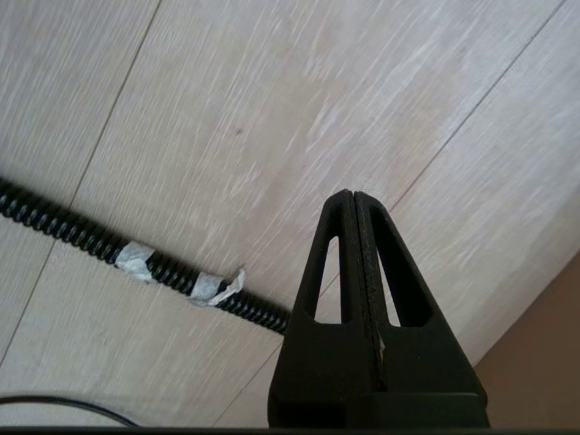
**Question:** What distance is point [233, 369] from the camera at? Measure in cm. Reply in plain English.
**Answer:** The distance from the camera to point [233, 369] is 38.9 centimeters.

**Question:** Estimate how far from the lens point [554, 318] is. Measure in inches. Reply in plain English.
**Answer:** Point [554, 318] appears at a camera distance of 13.5 inches.

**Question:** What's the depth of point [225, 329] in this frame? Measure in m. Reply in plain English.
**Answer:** Relative to the camera, point [225, 329] sits at a depth of 0.362 meters.

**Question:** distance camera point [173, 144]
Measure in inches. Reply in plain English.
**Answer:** In this image, the depth of point [173, 144] is roughly 10.8 inches.

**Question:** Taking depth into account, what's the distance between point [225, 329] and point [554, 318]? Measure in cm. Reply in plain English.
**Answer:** The straight-line distance between point [225, 329] and point [554, 318] is 29.6 centimeters.

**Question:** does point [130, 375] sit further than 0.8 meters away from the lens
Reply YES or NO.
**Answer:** NO

